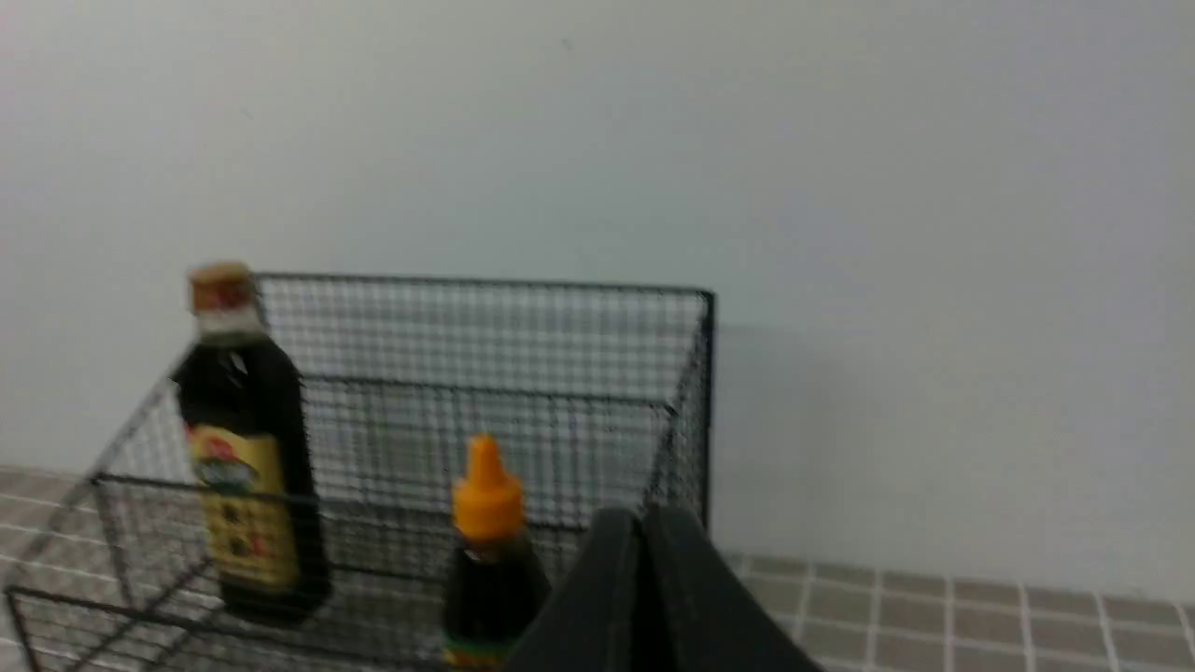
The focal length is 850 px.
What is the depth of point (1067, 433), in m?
0.547
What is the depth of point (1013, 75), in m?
0.481
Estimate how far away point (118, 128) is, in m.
0.711
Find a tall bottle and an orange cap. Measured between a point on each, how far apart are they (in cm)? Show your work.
Tall bottle: pixel (238, 381), depth ≈ 50.3 cm
Orange cap: pixel (487, 493), depth ≈ 35.0 cm
Difference across the image ≈ 17.5 cm
Depth difference = 50.3 − 35.0 = 15.3 cm
Straight-line distance = √(difference across the image² + depth difference²) = √(17.5² + 15.3²) = 23.2 cm
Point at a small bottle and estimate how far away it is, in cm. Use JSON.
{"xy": [496, 594], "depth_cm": 36.4}
